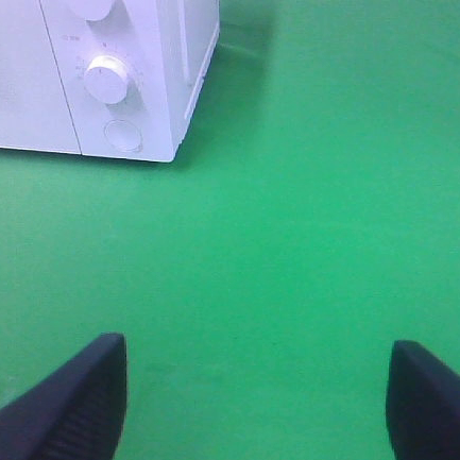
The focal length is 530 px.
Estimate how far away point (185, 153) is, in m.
0.56
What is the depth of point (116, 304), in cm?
42.6
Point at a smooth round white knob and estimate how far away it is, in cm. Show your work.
Position in the image: (105, 79)
Opposite edges: (92, 95), (124, 64)
Size in the image = √((124 − 92)² + (95 − 64)²) = 45 px
True size ≈ 3.8 cm
Distance from the camera = focal length × true size ÷ size in the image = 530 × 3.8 ÷ 45 = 44.8 cm
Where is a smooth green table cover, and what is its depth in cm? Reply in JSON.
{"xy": [348, 206], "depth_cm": 51.1}
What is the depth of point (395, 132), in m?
0.59
